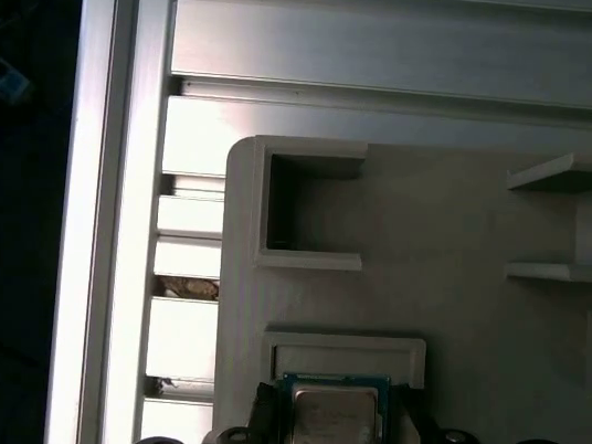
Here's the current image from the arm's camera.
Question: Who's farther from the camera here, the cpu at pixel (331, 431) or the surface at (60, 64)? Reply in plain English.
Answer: Between the surface at (60, 64) and the cpu at pixel (331, 431), the one that lies farther from the camera is the surface at (60, 64).

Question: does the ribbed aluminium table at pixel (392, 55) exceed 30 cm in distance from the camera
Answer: No.

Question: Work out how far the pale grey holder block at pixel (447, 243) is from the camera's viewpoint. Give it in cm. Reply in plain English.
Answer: The camera is separated from the pale grey holder block at pixel (447, 243) by 16.4 cm.

